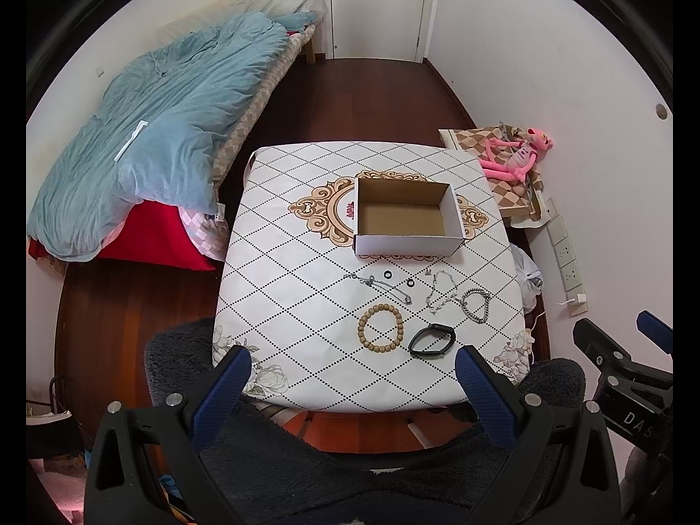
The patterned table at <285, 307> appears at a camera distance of 40.4 centimetres.
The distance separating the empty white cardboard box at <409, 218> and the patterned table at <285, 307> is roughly 28.4 centimetres.
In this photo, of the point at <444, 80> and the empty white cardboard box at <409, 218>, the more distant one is the point at <444, 80>.
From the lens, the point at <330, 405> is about 34.6 centimetres away.
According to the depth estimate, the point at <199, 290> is 90.3 centimetres from the camera.
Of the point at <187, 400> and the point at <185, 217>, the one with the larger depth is the point at <185, 217>.
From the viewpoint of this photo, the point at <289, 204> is 48.3 centimetres away.
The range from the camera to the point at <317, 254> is 44.0 centimetres.
